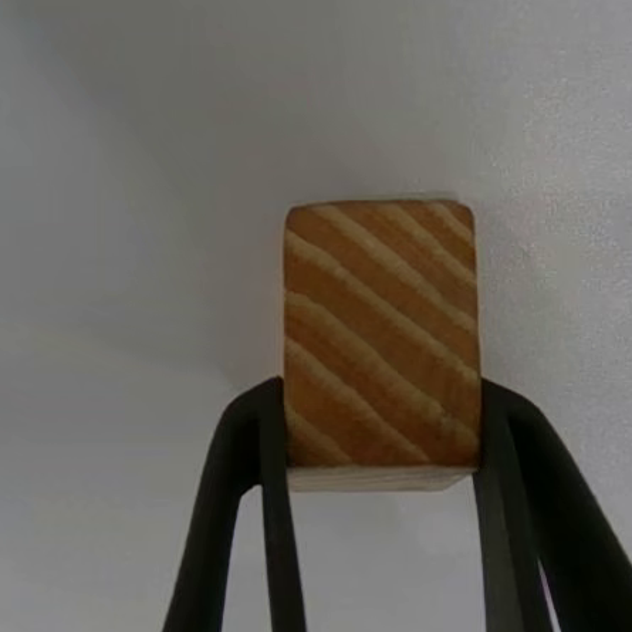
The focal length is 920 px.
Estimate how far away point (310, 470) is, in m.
0.109
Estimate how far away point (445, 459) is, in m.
0.108
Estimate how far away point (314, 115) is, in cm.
11.2
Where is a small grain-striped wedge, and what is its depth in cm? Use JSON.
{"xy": [378, 313], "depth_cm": 10.6}
